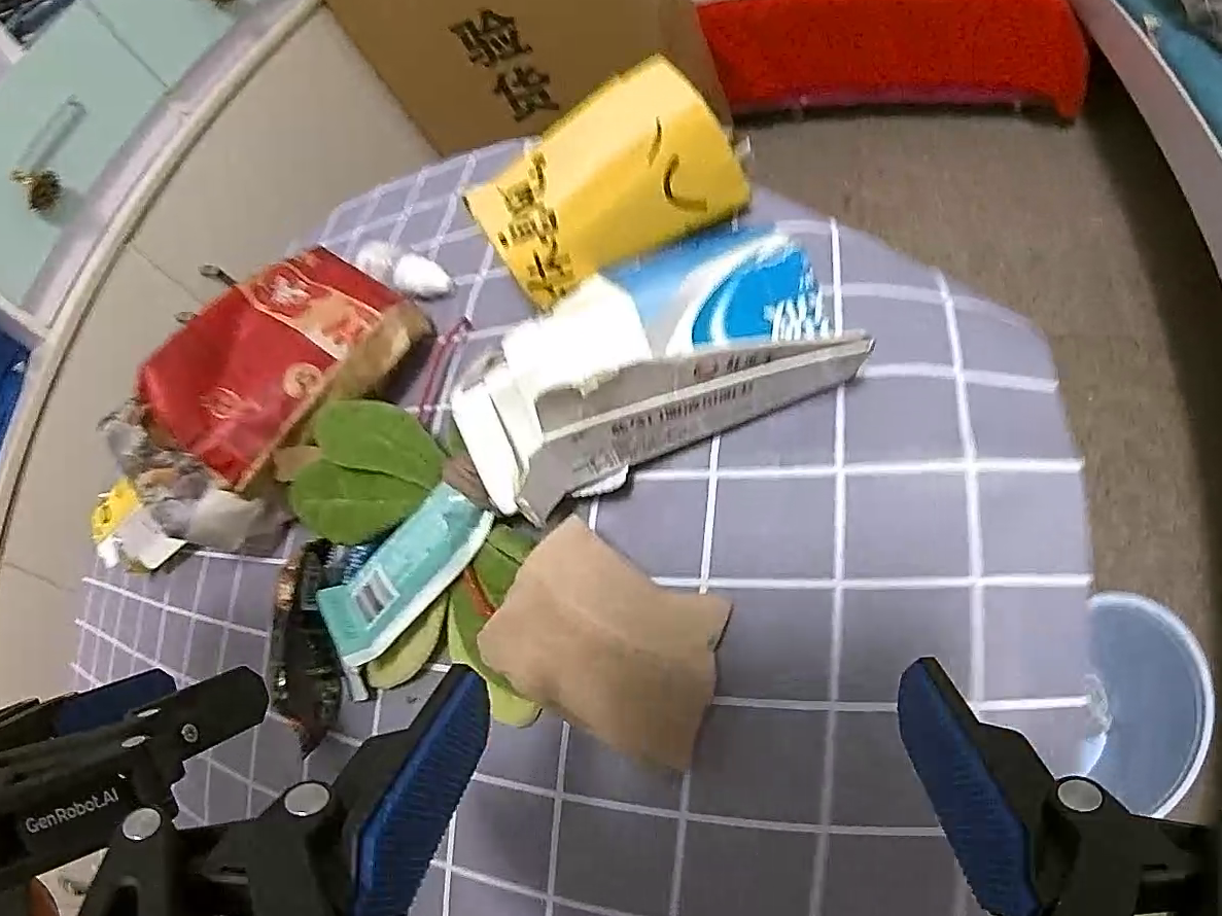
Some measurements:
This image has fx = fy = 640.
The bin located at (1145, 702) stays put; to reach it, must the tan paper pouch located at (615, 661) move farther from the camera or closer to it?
Farther.
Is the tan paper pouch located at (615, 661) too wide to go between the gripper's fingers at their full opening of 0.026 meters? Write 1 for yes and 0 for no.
1
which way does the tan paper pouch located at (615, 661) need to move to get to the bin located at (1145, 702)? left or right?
Right.
